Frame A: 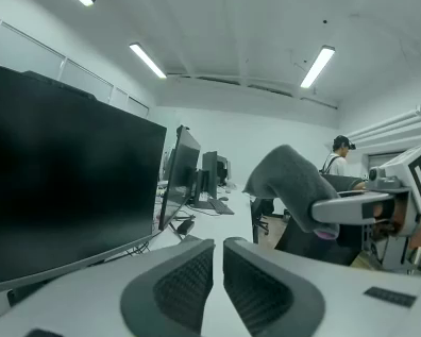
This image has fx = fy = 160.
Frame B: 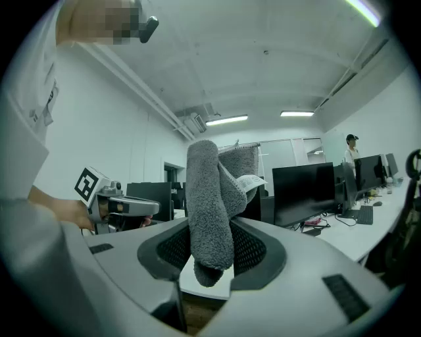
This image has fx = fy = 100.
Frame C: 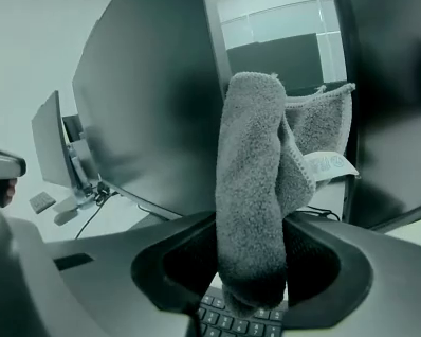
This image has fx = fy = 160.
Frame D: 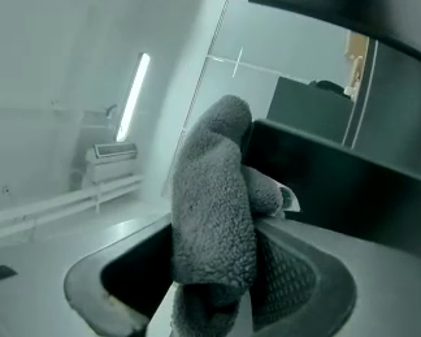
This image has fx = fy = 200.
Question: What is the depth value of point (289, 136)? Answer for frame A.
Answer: Roughly 4.00 m

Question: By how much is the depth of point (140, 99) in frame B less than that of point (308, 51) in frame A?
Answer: 0.67 m

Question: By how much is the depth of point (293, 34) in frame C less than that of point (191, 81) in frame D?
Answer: 1.11 m

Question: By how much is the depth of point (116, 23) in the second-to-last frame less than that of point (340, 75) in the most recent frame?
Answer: 2.05 m

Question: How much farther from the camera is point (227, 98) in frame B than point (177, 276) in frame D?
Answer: 2.44 m

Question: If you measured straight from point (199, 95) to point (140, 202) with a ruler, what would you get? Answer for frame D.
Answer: Roughly 2.08 m

